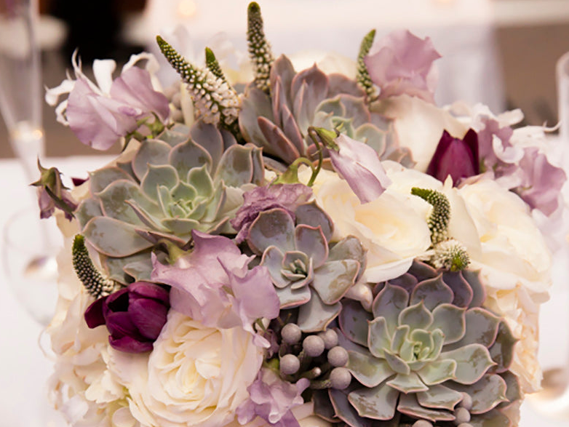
**depth from camera for the floral bouquet at (297, 298)
Answer in centimeters. Answer in JSON.**
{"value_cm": 74.8}

**Depth estimate for the green succulent rosette at (423, 361), please. Answer in centimeters. Answer in JSON.**
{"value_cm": 76.2}

